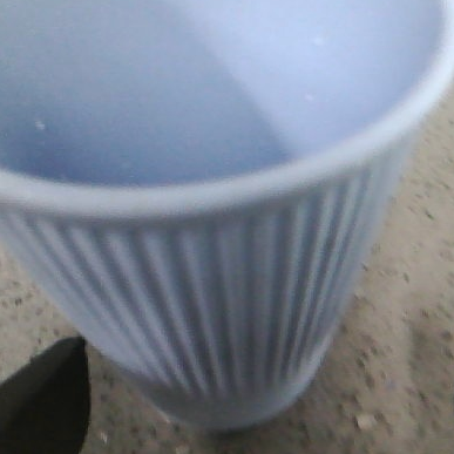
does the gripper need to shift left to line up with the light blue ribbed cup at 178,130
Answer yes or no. yes
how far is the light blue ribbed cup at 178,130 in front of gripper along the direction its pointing 1.6 in
